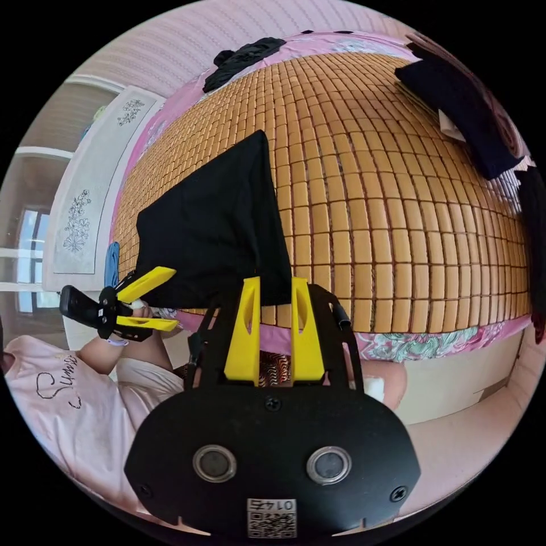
From where this photo was taken, how far away is point x=387, y=252 (cm)? Answer in JSON.
=> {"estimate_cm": 13.4}
Find the distance between point x=260, y=171 and the camera. (Unit: cm) Answer in JSON.
=> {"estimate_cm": 19.5}
Along the viewing direction, how far away is point x=262, y=417 (cm)? Answer in JSON.
=> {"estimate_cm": 4.0}
What distance is point x=371, y=240 from the camera at (cm)? Answer in JSON.
=> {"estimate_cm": 14.1}
If I'm looking through this camera, how far away is point x=128, y=247 (cm)? Answer in JSON.
=> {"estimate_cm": 43.7}
Which would the camera see as farther away: point x=310, y=367 or point x=370, y=174? Answer in JSON.
=> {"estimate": "point x=370, y=174"}
